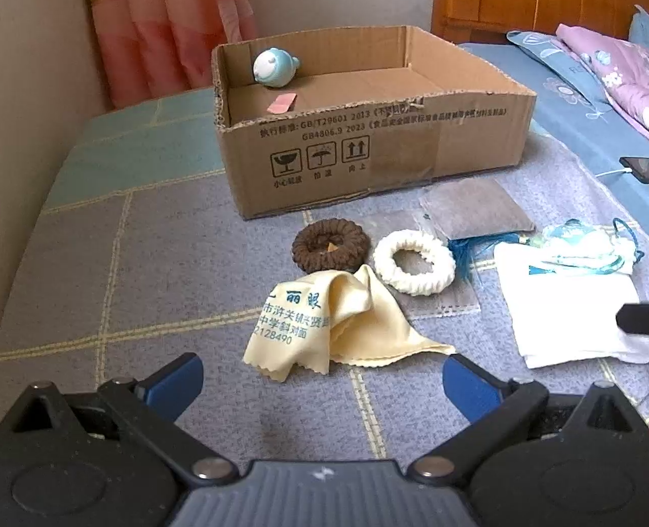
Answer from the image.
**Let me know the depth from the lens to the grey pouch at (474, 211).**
25.0 cm

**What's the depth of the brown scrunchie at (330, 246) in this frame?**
24.1 cm

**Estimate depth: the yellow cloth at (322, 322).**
17.7 cm

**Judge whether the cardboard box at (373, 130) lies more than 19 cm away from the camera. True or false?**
True

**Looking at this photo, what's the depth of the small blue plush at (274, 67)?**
37.6 cm

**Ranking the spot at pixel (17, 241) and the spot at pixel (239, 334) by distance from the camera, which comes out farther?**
The spot at pixel (17, 241)

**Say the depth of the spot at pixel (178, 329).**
21.3 cm

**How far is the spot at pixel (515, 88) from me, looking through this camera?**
27.6 cm

